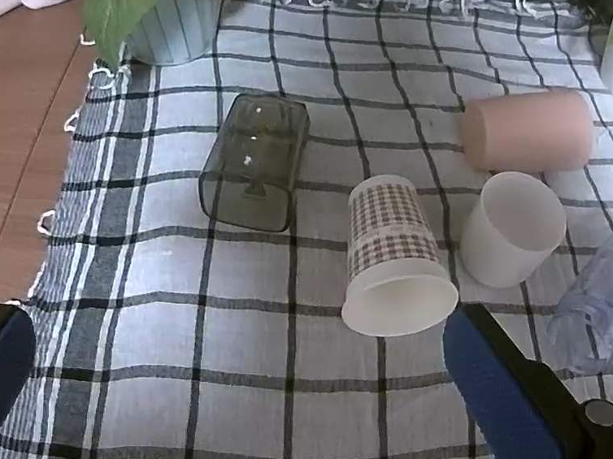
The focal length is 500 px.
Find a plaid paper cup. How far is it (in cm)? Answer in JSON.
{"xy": [396, 256], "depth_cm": 28.6}
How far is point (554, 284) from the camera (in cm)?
33.3
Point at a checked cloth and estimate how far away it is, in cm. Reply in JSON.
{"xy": [245, 427], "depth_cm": 28.2}
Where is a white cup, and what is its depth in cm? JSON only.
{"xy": [510, 227], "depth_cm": 29.7}
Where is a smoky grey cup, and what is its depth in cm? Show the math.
Position in the image: (255, 162)
Opposite edges: (242, 227), (264, 92)
Apparent size = sqrt((264 - 242)**2 + (227 - 92)**2) = 137 px
True size ~ 11.0 cm
Distance from the camera = focal length * true size / apparent size = 500 * 11.0 / 137 = 40.1 cm
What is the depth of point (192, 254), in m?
0.36
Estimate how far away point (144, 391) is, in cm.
29.7
